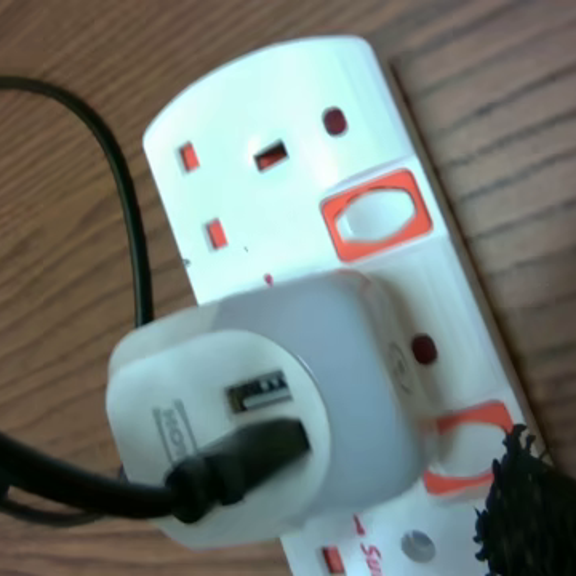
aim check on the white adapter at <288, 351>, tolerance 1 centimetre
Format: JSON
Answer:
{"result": false}
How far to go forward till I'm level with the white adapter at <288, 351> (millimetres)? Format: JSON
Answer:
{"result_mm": 6}
